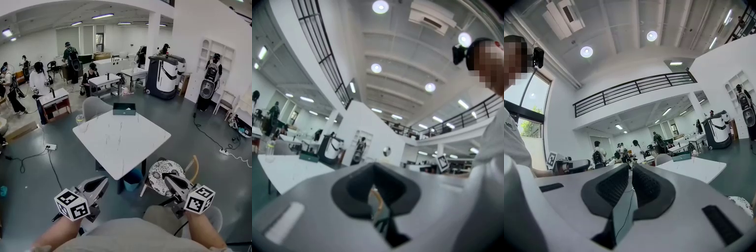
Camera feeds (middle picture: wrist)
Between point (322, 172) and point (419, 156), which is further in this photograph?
point (419, 156)

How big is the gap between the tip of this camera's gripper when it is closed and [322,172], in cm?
85.6

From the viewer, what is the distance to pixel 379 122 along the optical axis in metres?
4.303

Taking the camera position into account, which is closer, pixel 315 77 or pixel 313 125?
pixel 315 77

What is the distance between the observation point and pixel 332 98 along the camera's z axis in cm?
266.9

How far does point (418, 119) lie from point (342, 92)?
668.0 cm

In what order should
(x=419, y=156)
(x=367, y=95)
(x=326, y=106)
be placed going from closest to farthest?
(x=326, y=106)
(x=419, y=156)
(x=367, y=95)

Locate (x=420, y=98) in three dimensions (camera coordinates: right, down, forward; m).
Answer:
(3.777, -2.413, 5.809)

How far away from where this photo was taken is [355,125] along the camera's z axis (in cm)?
403.0

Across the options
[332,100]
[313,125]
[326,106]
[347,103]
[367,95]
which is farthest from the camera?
[367,95]

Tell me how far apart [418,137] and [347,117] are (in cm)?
607.7

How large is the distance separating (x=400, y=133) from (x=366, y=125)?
3.297 m

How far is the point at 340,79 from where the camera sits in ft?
9.669

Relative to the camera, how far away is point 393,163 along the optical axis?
12.154 feet

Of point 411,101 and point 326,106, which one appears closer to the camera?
point 326,106

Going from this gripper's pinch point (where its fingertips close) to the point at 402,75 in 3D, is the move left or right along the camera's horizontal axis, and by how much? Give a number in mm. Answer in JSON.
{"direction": "right", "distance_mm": 1818}

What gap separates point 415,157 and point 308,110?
10745 mm

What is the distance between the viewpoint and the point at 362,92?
6052 millimetres

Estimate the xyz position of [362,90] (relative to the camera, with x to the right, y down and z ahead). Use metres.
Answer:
(-1.258, -3.079, 5.898)

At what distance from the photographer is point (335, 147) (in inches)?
99.15

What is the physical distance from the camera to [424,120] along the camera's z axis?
24.905 feet

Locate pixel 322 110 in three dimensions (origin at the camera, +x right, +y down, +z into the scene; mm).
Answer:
(-4324, -1197, 4856)

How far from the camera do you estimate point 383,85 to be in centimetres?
593.4

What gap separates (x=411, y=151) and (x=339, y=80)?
7561 mm

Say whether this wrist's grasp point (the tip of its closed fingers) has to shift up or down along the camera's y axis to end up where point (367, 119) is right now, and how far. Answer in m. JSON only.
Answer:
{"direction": "up", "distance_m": 0.413}

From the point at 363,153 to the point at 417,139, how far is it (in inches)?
202.75

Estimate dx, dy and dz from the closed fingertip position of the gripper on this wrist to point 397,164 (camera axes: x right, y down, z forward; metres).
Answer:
(1.080, 2.021, 3.621)
